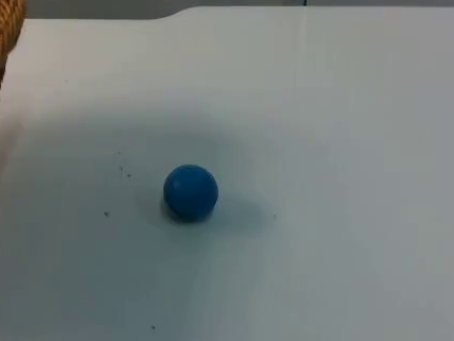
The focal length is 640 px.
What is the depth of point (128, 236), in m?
0.50
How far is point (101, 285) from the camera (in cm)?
47.0
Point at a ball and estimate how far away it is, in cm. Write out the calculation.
Pixel: (192, 192)
Endpoints: (190, 165), (190, 223)
Apparent span = 223 - 165 = 58 px
Real span ≈ 4.7 cm
Depth = focal length · real span / apparent span = 640 · 4.7 / 58 = 51.9 cm
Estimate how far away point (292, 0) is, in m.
0.75
